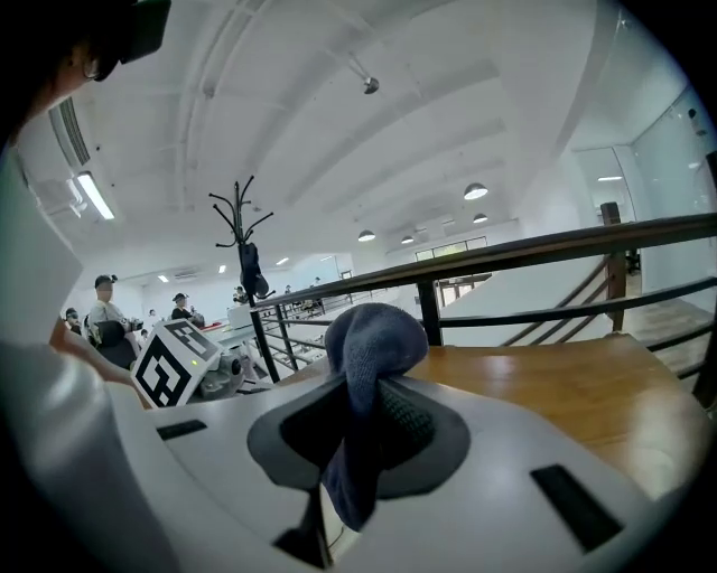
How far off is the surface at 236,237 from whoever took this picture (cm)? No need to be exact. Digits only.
90
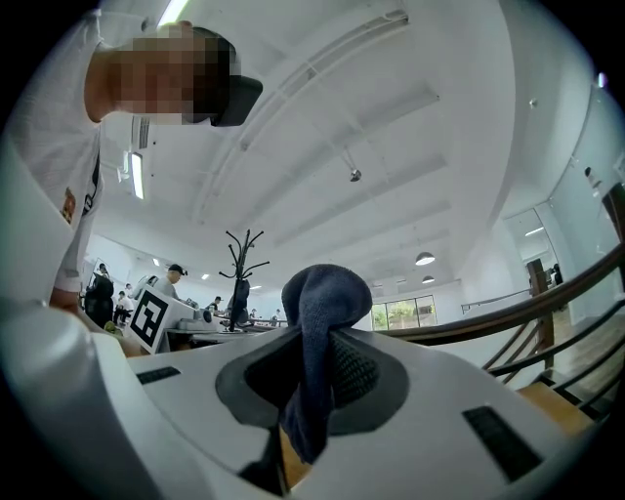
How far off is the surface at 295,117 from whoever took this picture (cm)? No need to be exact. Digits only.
215
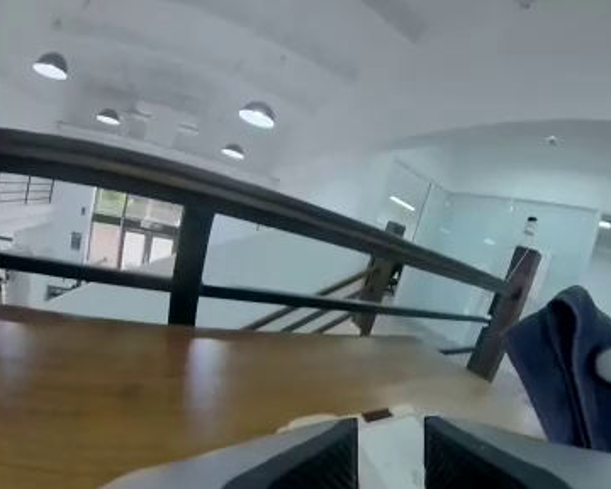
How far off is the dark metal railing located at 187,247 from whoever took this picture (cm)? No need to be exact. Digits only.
56
